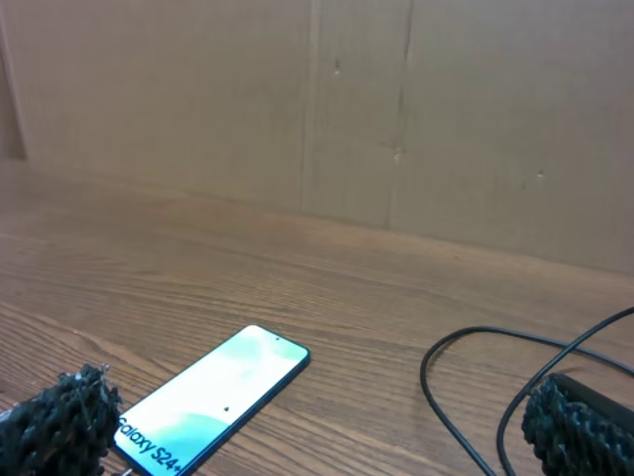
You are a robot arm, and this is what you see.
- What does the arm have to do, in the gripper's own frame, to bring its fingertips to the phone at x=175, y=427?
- Left 11.2 cm / down 17.8 cm / forward 14.6 cm
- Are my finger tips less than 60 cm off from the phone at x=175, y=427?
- Yes
